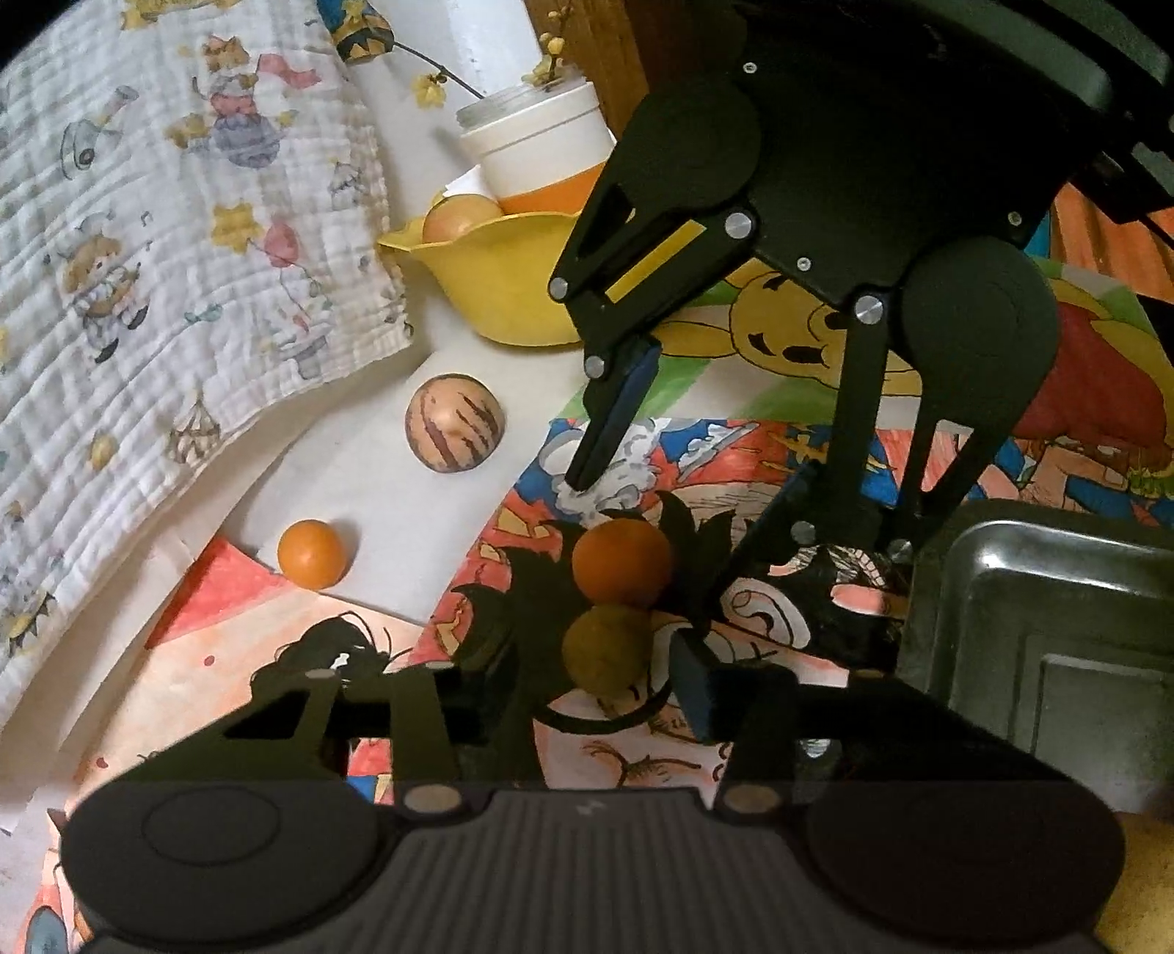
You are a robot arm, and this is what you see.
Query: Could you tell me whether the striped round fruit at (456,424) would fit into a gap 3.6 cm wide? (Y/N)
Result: N
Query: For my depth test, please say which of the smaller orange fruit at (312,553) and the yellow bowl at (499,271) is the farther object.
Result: The yellow bowl
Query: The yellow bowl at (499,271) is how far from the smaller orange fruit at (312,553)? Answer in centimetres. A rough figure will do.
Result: 17 cm
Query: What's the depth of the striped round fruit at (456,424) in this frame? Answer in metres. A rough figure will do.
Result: 0.25 m
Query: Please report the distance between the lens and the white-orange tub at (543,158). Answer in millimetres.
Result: 252 mm
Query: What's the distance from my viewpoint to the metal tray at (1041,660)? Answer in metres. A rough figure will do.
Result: 0.13 m
